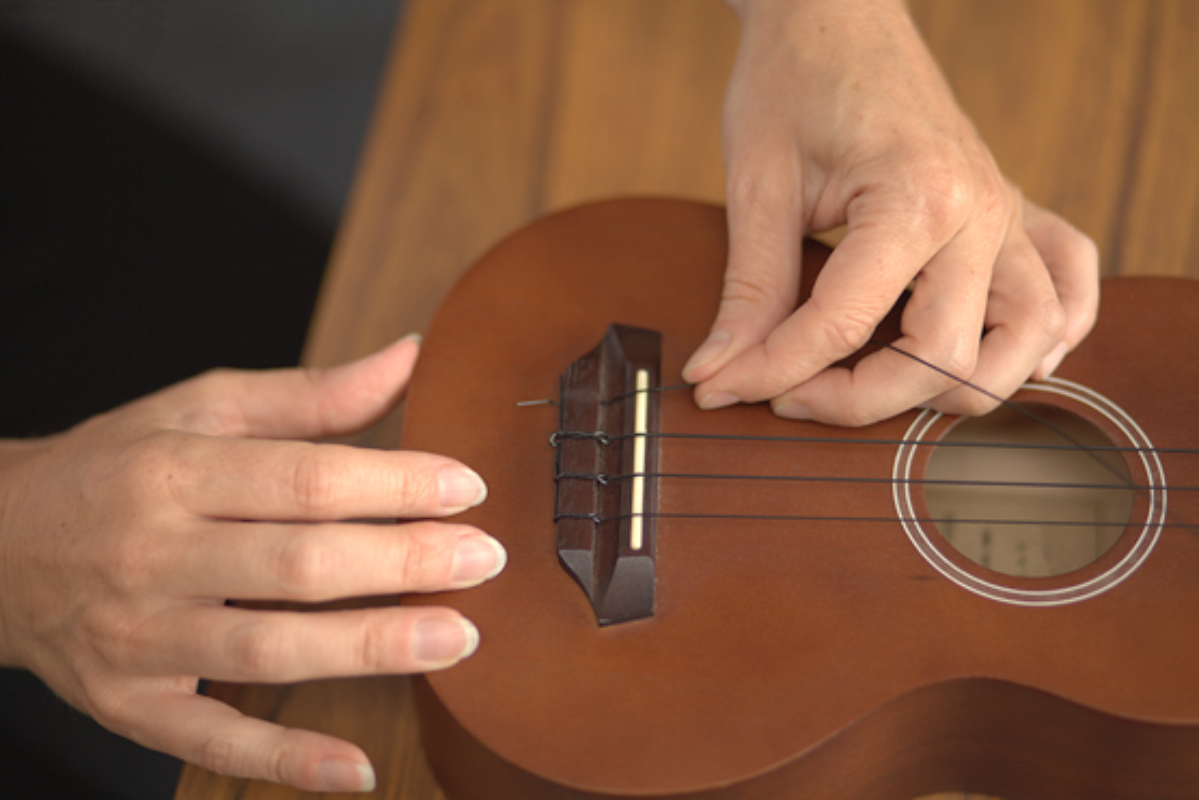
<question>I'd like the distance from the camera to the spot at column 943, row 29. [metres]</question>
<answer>0.433 metres</answer>
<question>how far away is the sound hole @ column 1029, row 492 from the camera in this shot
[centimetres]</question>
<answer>35.5 centimetres</answer>
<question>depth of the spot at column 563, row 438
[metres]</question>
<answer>0.328 metres</answer>
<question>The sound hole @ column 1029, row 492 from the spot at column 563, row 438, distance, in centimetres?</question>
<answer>12.6 centimetres</answer>
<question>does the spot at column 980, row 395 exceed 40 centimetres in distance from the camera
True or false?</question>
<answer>false</answer>
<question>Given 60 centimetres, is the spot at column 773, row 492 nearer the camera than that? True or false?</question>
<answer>true</answer>
